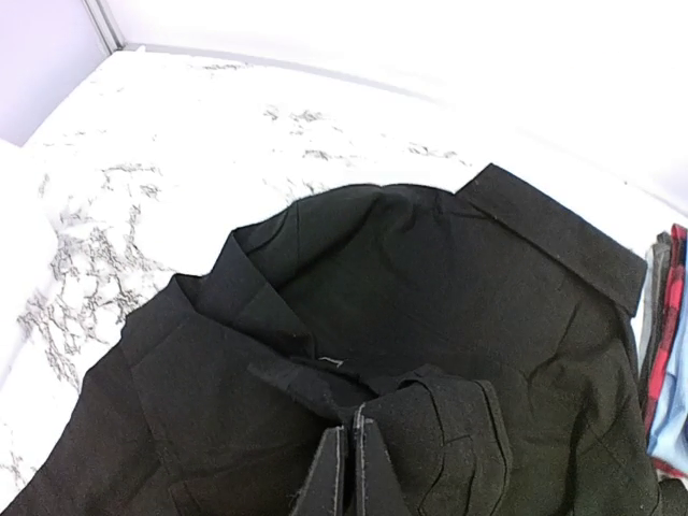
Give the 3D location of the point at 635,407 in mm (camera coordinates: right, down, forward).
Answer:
(202, 103, 177)

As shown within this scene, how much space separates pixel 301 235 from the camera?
0.271 m

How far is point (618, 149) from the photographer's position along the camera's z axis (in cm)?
31.1

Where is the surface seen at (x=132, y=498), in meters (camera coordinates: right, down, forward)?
(-0.144, 0.172, 0.197)

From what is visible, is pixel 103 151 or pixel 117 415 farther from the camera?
pixel 103 151

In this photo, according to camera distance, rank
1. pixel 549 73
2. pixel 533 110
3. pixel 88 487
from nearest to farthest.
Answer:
pixel 88 487, pixel 549 73, pixel 533 110

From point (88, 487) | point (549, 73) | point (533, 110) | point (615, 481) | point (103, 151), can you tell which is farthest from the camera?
point (103, 151)

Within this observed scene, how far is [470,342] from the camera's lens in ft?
0.788

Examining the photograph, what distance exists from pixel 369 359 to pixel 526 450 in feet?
0.426

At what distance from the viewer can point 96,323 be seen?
0.269 meters

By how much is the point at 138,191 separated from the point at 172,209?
5.2 cm

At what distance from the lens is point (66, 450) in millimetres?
198

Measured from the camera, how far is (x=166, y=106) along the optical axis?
1.279 feet

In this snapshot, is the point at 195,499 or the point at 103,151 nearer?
the point at 195,499

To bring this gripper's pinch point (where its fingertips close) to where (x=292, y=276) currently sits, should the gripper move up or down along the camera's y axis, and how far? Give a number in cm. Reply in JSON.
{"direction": "up", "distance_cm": 3.6}

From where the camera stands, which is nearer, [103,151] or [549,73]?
[549,73]

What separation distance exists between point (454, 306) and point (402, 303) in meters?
0.037

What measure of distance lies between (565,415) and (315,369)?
183 millimetres

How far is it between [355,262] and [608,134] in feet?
1.008

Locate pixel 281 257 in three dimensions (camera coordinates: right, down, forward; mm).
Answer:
(-39, 2, 268)

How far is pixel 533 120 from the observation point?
1.132 ft

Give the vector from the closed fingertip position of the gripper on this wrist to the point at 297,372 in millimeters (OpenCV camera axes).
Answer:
(-23, 15, 110)

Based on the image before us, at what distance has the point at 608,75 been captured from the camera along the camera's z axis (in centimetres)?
25.4

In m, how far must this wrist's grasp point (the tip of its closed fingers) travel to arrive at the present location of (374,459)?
0.023

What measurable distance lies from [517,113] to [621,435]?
325 millimetres

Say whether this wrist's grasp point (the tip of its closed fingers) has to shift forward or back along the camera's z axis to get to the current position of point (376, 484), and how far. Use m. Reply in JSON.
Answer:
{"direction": "back", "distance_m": 0.029}

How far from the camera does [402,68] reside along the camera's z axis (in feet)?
1.217
